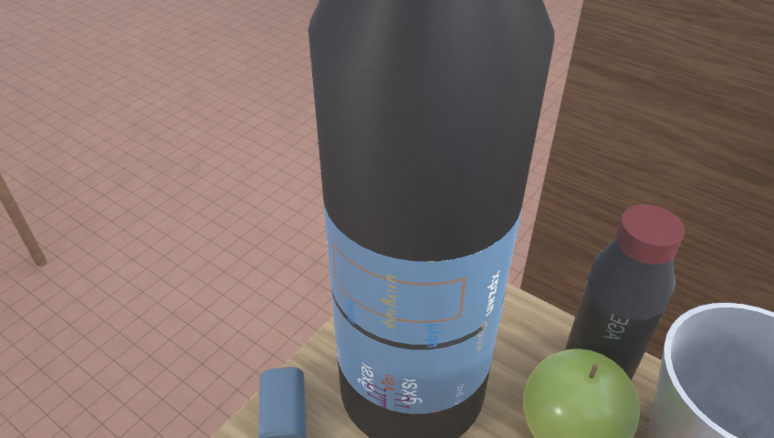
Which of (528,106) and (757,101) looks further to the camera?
(757,101)

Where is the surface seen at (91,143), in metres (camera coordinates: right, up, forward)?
(-0.983, 0.251, 2.125)

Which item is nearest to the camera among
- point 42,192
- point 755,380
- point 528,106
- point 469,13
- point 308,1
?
point 469,13

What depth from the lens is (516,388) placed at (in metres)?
0.386

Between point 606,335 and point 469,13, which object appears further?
point 606,335

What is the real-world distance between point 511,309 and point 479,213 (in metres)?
0.207

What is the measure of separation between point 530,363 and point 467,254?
175 millimetres

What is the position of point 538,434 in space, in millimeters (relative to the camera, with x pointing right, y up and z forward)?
(80, -114, 336)

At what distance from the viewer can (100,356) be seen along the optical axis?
4.958 feet

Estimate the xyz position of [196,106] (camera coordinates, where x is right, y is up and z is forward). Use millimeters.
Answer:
(-682, 404, 2289)

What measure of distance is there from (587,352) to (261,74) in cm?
227.5

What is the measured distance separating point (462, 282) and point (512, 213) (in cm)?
3.5

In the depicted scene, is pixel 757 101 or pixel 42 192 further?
pixel 42 192

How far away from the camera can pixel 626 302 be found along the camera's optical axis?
0.328 meters

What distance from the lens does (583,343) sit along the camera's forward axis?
14.45 inches

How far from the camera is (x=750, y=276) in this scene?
26.50 inches

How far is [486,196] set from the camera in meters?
0.235

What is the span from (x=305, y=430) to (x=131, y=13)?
2.896 meters

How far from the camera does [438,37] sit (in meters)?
0.194

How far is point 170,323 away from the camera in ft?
5.191

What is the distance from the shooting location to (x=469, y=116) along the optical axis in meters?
0.206

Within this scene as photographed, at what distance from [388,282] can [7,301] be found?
168.8 centimetres

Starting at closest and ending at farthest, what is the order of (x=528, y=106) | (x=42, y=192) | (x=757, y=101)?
1. (x=528, y=106)
2. (x=757, y=101)
3. (x=42, y=192)
